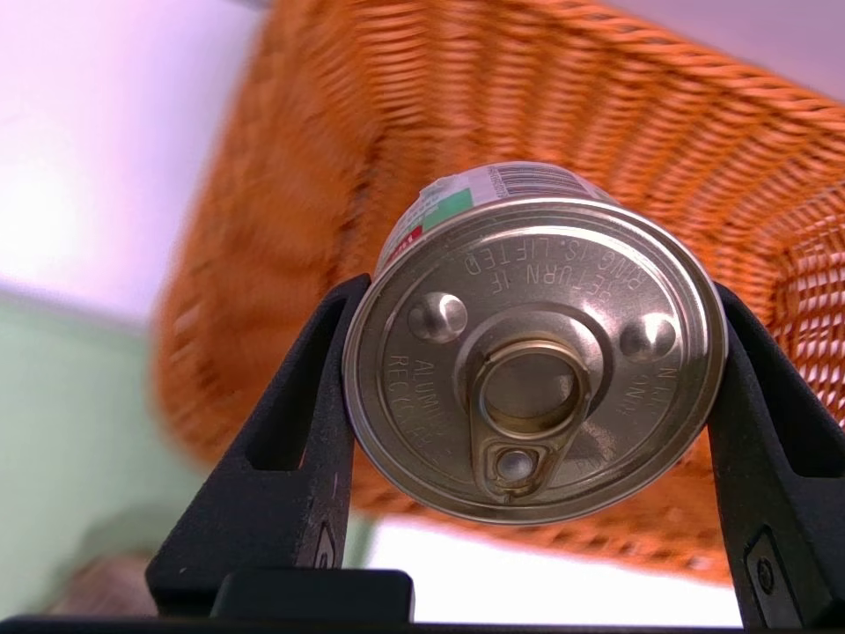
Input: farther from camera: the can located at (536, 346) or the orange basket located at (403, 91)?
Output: orange basket
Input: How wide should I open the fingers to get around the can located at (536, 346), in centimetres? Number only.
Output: 6.5
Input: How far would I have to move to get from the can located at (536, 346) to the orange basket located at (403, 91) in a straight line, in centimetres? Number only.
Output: 19.7
